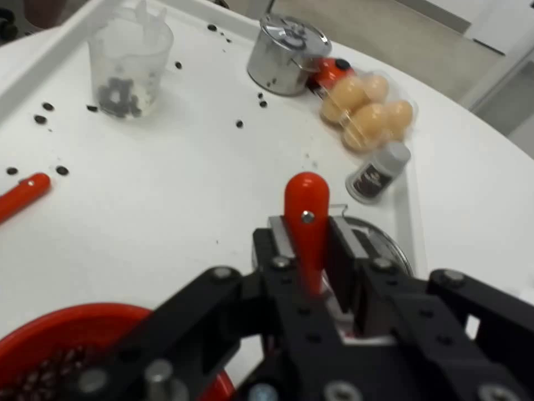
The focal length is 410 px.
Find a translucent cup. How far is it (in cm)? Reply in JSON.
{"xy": [130, 56], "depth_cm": 36.7}
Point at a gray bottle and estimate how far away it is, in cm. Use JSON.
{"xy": [376, 172], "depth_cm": 43.3}
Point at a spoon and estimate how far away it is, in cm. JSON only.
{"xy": [307, 191], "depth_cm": 16.4}
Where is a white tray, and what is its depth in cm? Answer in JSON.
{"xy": [186, 145], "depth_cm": 42.8}
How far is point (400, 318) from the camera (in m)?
0.098
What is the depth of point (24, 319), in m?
0.283
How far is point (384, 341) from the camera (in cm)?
10.4
